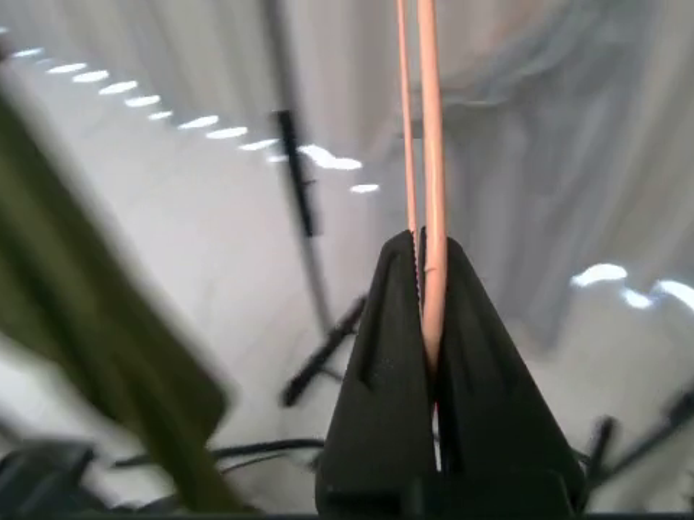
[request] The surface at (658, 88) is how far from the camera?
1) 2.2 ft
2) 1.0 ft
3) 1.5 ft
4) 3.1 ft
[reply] 4)
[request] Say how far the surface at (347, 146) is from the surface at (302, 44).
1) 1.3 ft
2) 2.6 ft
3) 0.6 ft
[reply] 1)
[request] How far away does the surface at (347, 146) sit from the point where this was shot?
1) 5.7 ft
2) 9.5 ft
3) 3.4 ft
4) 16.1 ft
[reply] 1)
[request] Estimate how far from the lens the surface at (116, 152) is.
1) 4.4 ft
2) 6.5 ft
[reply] 2)
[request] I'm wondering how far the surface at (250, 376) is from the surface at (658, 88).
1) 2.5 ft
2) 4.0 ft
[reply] 2)
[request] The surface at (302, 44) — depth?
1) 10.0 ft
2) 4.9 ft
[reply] 2)
